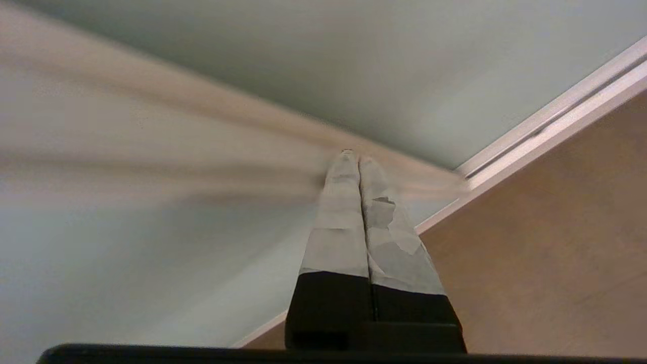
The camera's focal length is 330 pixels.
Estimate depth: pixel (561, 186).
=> 625 mm.
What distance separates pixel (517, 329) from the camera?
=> 616 mm.
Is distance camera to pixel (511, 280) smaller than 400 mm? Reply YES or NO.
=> NO.
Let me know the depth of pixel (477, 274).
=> 665 mm.
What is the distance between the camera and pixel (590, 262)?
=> 583 mm.
